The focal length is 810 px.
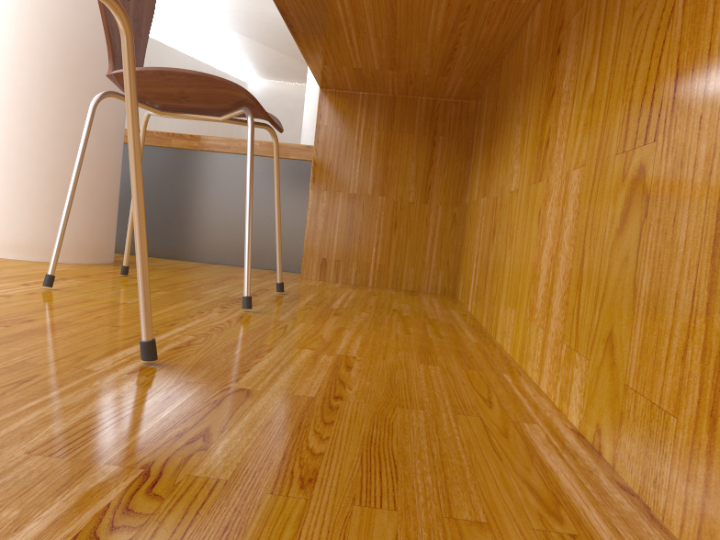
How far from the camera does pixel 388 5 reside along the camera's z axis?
4.66 ft

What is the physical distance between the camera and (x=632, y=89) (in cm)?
71

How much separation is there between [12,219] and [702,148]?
1.80m

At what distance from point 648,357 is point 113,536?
15.1 inches

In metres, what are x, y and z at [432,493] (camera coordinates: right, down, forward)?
(0.05, 0.14, 0.52)

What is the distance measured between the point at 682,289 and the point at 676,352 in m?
0.04

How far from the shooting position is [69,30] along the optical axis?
6.51ft

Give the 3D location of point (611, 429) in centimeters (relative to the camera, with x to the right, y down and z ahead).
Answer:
(20, 13, 66)

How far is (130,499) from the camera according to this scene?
45 cm

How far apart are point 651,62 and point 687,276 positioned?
0.22m

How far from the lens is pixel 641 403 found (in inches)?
23.2

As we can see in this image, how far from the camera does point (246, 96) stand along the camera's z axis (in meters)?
1.45

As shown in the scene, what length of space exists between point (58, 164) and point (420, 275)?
103 cm

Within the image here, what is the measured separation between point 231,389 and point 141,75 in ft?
2.76

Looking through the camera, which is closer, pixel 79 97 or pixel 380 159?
pixel 79 97

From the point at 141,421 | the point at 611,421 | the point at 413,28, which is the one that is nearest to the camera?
the point at 141,421

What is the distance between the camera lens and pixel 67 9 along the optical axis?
1.98m

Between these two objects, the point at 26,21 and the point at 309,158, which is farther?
the point at 309,158

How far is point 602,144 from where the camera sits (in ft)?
2.60

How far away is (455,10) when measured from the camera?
142cm

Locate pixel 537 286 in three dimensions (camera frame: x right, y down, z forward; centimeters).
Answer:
(23, 2, 105)

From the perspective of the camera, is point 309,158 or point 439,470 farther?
point 309,158

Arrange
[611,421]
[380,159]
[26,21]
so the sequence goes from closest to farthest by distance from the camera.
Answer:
[611,421] < [26,21] < [380,159]
